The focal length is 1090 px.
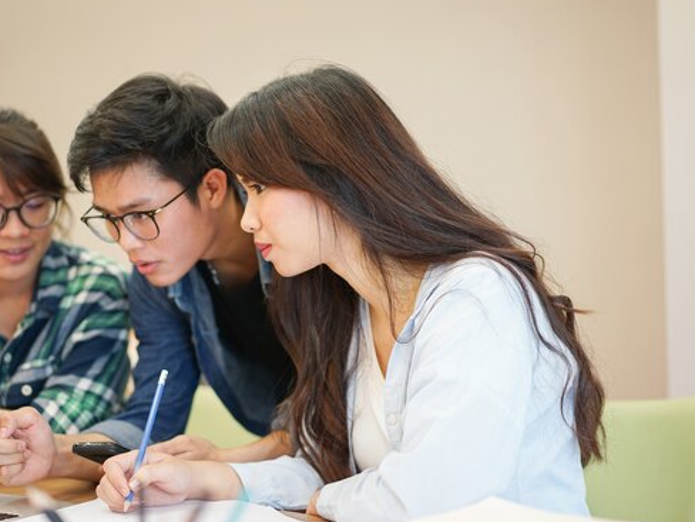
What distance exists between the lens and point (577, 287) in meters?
3.21

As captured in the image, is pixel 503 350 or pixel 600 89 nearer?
pixel 503 350

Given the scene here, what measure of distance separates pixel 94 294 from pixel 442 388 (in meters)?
1.04

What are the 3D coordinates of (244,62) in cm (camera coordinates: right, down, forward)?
(-36, -68, 376)

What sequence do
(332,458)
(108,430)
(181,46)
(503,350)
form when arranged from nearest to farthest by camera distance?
1. (503,350)
2. (332,458)
3. (108,430)
4. (181,46)

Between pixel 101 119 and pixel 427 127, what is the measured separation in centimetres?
179

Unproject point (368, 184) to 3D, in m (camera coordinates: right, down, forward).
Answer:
(0.03, -0.09, 1.36)

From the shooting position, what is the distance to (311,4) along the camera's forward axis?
3598mm

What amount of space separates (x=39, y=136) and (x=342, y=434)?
3.14 ft

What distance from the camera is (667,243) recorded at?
265cm

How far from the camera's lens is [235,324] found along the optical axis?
202 centimetres

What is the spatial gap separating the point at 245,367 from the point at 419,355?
0.78 meters

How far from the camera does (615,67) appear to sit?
3.14 m

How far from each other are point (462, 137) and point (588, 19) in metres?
0.51

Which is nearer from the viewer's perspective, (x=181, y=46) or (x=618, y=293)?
(x=618, y=293)

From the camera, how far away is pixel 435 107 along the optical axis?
341 centimetres

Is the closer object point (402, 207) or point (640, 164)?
point (402, 207)

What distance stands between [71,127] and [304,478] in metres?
2.98

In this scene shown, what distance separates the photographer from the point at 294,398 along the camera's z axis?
1591 millimetres

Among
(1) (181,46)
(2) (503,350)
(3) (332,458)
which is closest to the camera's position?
(2) (503,350)

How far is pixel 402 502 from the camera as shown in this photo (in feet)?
3.91

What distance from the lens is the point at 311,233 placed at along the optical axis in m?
1.42

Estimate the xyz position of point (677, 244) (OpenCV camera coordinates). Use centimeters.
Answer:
(79, -4, 264)
